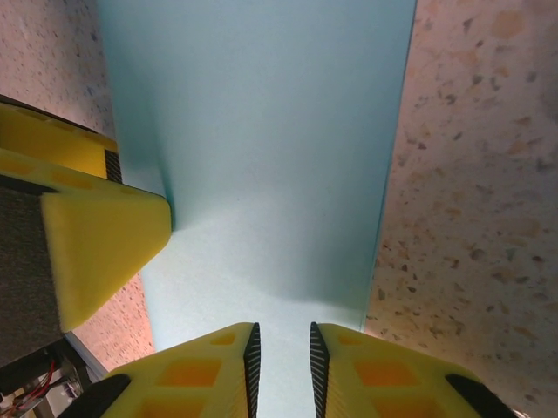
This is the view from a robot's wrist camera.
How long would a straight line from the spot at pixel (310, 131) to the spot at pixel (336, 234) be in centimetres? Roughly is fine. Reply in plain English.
3cm or so.
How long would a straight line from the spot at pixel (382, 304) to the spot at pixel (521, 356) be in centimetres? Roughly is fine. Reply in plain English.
3cm or so.
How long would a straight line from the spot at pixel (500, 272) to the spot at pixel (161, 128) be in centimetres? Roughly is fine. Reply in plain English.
11cm or so.
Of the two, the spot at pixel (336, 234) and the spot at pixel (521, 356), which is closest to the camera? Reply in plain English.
The spot at pixel (521, 356) is closest.
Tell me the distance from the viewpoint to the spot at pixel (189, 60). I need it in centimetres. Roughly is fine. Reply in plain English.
The depth is 10cm.
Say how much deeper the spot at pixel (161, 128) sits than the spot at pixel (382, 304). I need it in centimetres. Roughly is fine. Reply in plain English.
It's 4cm deeper.
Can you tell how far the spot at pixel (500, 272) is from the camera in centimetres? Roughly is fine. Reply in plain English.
The camera is 7cm from the spot at pixel (500, 272).
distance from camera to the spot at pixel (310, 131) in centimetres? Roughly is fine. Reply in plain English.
Estimated at 9cm.
